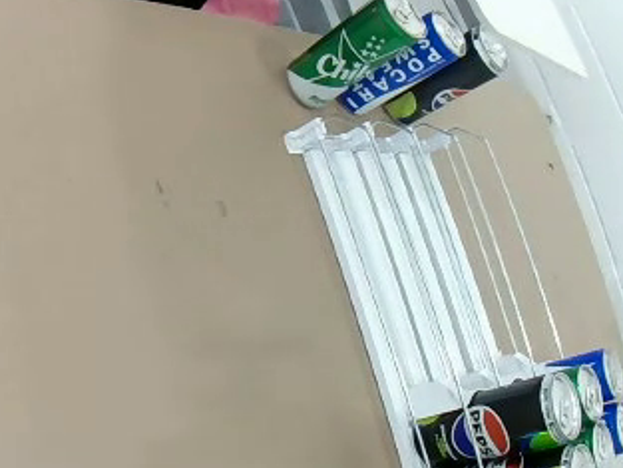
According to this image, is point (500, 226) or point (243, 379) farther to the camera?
point (500, 226)

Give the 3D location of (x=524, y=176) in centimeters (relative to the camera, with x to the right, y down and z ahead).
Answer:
(31.0, -8.7, 101.8)

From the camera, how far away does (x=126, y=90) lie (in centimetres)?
51.2

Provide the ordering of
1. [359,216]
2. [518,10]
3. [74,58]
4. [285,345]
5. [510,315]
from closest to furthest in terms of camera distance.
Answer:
[74,58] < [285,345] < [359,216] < [510,315] < [518,10]

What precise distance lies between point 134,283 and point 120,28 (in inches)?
8.22

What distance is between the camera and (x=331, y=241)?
0.627 m

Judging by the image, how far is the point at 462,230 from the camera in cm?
81.2

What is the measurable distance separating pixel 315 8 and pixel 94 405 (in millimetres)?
2088

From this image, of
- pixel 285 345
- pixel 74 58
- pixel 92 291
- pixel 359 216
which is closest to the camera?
pixel 92 291

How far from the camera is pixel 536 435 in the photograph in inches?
20.69

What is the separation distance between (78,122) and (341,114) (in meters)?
0.306

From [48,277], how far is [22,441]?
0.101 meters

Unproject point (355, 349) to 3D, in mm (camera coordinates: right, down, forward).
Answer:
(38, 96, 600)

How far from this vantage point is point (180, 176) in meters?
0.522

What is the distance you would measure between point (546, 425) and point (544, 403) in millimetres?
17

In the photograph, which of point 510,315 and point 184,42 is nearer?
point 184,42

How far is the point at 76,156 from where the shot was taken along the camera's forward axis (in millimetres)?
460

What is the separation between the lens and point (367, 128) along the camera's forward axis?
2.221 feet

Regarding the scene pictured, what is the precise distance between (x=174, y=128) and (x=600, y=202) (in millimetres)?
1777

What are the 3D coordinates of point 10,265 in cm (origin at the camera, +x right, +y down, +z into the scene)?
(-17.5, 1.6, 39.7)

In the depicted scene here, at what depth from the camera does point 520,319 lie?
84.5 centimetres

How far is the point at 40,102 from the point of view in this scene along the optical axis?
0.453 m

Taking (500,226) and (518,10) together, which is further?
(518,10)
